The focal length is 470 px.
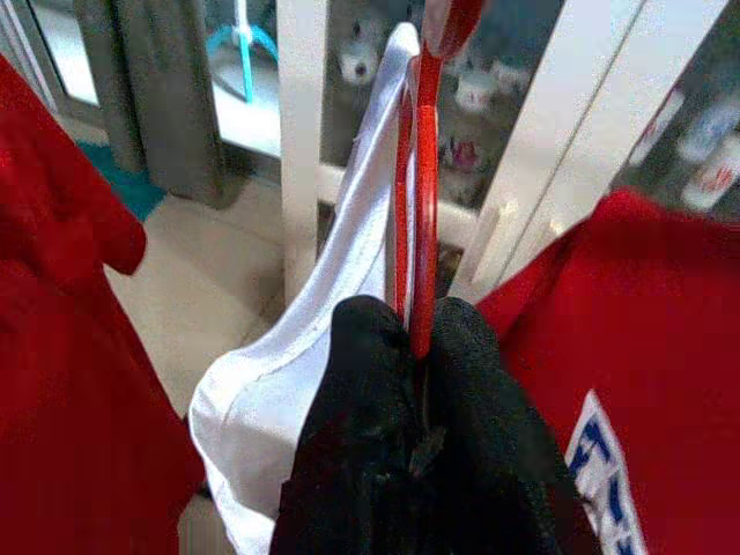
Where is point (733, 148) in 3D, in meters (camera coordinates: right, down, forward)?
(0.423, -0.143, 0.542)

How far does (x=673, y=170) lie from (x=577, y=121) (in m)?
0.198

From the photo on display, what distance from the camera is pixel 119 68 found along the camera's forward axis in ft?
3.344

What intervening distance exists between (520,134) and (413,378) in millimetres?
501

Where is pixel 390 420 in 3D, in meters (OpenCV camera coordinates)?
(0.003, 0.020, 0.063)

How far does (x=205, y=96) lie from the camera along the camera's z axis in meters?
1.018

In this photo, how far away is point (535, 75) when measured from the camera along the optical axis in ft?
1.521

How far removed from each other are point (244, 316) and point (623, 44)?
2.894 ft

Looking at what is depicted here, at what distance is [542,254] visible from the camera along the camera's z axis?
0.273 meters

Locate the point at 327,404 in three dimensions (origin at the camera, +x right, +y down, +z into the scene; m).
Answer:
(-0.006, 0.019, 0.069)

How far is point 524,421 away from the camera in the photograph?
6.4cm

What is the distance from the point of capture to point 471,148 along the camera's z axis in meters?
0.596

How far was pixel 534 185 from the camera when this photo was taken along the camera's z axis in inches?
21.77

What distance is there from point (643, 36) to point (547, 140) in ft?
0.421

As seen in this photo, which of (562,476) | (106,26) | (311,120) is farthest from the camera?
(106,26)

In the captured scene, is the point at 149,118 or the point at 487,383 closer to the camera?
the point at 487,383

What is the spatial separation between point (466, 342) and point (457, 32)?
0.154ft

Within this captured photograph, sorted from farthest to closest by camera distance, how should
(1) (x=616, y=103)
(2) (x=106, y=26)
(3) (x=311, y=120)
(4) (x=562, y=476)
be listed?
(2) (x=106, y=26)
(3) (x=311, y=120)
(1) (x=616, y=103)
(4) (x=562, y=476)

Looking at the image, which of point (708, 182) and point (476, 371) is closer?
point (476, 371)

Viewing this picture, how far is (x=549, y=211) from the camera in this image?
56.8 centimetres

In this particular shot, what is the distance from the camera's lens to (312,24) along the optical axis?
55.6cm

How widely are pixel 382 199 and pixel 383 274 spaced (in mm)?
22

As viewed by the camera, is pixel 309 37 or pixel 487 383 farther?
pixel 309 37
